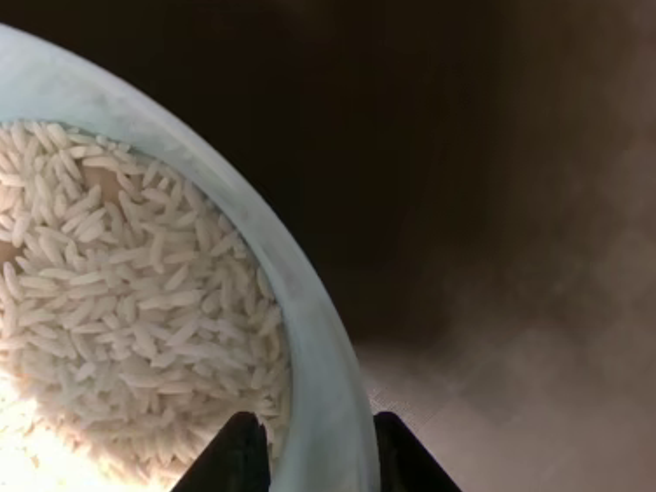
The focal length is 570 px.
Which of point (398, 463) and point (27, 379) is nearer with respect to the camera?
point (398, 463)

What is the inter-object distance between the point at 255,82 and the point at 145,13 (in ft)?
0.077

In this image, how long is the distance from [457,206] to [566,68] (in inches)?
1.29

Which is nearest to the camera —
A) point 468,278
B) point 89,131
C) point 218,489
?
point 218,489

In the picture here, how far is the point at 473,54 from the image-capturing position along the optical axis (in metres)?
0.107

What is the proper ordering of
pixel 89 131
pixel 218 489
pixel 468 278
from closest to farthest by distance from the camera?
pixel 218 489
pixel 89 131
pixel 468 278

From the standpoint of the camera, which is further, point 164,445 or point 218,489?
point 164,445

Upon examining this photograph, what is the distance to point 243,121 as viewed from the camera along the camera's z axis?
0.348ft

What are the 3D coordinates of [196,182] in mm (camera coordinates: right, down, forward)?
(-22, -11, 94)

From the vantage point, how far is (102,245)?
95 millimetres

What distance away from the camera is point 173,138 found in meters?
0.087

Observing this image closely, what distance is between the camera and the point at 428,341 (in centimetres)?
11.7

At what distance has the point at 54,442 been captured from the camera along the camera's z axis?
9.9 centimetres

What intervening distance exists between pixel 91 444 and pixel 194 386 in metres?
0.022

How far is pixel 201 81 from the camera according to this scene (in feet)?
0.342

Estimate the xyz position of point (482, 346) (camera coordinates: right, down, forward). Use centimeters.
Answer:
(3.2, 2.1, 11.8)

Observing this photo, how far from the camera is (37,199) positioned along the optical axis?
0.094m

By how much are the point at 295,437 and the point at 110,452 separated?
0.110 ft

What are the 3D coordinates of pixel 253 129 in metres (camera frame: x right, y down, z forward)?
(-0.014, -0.022, 0.107)

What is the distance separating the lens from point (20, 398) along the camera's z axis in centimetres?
9.8

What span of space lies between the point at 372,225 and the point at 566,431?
0.203 feet

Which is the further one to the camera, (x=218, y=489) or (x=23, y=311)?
(x=23, y=311)
